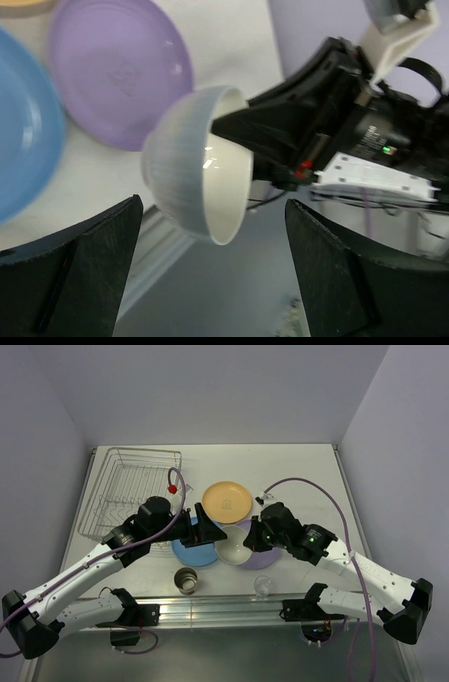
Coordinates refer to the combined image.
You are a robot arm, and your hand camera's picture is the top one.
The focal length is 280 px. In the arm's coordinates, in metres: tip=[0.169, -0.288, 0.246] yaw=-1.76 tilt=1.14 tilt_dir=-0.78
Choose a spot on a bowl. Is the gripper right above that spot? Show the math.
Bowl: at (193, 168)
Spot straight below the gripper: (191, 200)
Error right in the image ≈ -0.003 m
Error up in the image ≈ 0.019 m
Image right, in the arm's axes = (cos(yaw), sin(yaw)) = (cos(-1.76), sin(-1.76)) = (-0.188, -0.982)
Image up, in the arm's axes = (-sin(yaw), cos(yaw)) = (0.982, -0.188)
Move = error right × image right + error up × image up = -0.003 × (-0.188, -0.982) + 0.019 × (0.982, -0.188) = (0.019, -0.001) m
Goal = tip + move = (0.169, -0.288) + (0.019, -0.001) = (0.188, -0.289) m
Length of the move = √(0.019² + (-0.001)²) = 0.019 m
Lined up (within 0.02 m)? 0.019 < 0.02, so yes
